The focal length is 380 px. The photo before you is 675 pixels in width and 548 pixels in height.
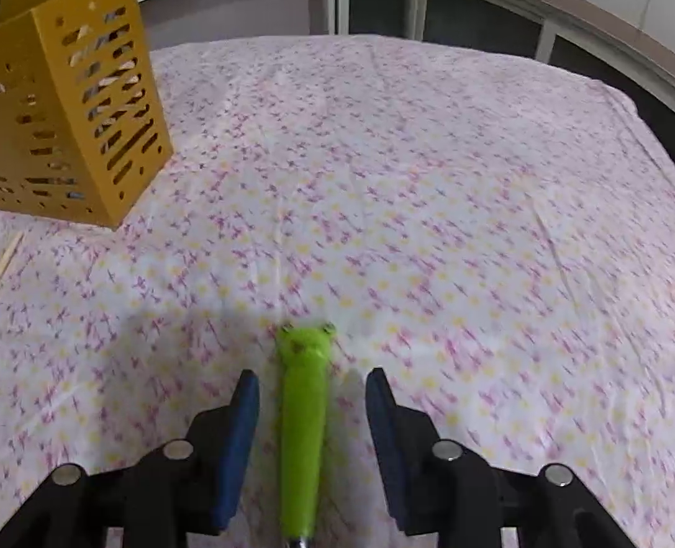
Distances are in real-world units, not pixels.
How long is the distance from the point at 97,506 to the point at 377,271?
144mm

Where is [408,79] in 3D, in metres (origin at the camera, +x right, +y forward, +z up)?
(0.062, 0.291, 0.165)

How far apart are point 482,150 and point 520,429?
0.178 metres

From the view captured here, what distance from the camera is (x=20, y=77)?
0.113 m

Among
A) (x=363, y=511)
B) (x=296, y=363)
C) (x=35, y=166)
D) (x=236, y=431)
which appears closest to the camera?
(x=236, y=431)

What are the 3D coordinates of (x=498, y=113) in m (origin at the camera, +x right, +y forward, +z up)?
(0.130, 0.266, 0.127)

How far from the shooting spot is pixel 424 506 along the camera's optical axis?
65mm

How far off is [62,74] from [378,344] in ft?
0.602

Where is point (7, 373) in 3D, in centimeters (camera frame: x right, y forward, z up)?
(-16.3, 13.2, -5.0)

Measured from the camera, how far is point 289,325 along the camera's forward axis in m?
0.157

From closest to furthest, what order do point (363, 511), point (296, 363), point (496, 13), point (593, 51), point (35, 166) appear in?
point (363, 511) → point (296, 363) → point (35, 166) → point (593, 51) → point (496, 13)

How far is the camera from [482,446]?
0.418ft

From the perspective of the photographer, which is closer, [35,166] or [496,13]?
[35,166]

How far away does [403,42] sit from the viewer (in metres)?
0.347

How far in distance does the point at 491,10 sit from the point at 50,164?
1154 mm

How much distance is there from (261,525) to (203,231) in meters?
0.141

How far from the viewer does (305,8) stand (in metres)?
0.976

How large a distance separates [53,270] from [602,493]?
0.958ft

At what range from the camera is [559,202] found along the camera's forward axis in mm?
208

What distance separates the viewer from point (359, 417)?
5.31 inches

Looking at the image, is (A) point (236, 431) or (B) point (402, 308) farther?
(B) point (402, 308)

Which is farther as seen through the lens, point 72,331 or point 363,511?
point 72,331

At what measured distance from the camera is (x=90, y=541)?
4.9cm
